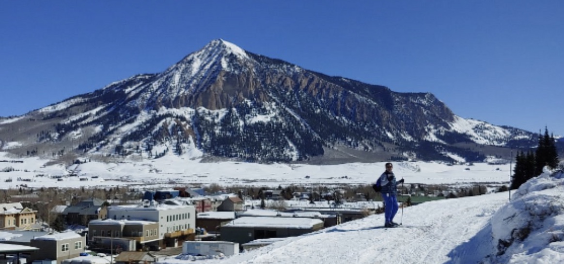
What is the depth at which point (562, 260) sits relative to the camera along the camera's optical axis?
19.5 feet

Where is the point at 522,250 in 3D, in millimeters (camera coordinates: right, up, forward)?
(2920, -1442, 6701)

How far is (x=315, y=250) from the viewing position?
31.5 feet

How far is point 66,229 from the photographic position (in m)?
57.7

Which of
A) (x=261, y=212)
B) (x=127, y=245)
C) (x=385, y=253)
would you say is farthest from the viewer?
(x=261, y=212)

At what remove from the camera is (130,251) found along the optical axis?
39.7 metres

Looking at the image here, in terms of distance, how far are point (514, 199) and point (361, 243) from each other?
2.70m

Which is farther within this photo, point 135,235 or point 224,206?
point 224,206

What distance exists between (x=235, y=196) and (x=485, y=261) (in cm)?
6910

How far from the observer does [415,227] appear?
37.4ft

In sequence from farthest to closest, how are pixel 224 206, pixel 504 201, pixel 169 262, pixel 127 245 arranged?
1. pixel 224 206
2. pixel 127 245
3. pixel 169 262
4. pixel 504 201

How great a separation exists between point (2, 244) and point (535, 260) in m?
16.9

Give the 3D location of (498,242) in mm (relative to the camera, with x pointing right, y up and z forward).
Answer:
(3043, -1555, 7724)

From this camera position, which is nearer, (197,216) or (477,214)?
(477,214)

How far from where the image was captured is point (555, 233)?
6.70 m

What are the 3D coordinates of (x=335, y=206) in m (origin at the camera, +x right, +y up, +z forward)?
(6.83, -9.58, 70.39)

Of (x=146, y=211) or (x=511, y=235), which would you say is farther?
(x=146, y=211)

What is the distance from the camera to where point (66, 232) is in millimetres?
43480

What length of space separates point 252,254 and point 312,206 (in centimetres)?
6157

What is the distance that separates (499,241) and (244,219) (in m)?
38.7

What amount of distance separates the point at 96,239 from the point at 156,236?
5.01 m

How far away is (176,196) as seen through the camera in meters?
79.0

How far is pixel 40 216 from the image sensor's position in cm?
6723
